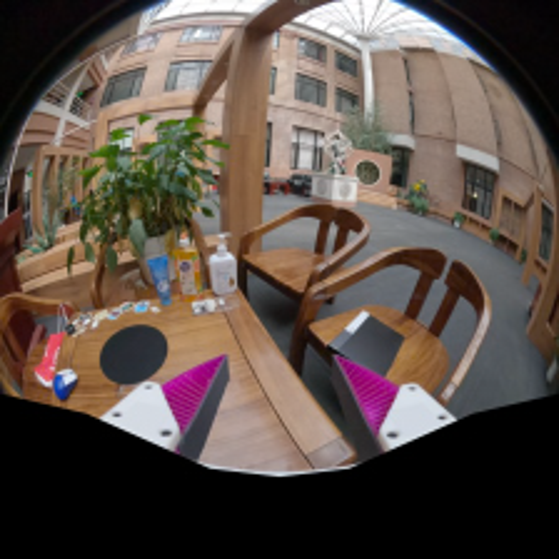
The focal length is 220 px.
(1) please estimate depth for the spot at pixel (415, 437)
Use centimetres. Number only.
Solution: 5.3
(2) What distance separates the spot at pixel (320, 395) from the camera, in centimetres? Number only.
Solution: 102.5
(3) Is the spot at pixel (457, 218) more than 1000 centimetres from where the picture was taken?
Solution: no
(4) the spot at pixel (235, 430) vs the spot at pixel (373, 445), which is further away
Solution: spot at pixel (235, 430)
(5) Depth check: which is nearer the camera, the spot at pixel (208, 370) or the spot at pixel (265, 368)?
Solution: spot at pixel (208, 370)
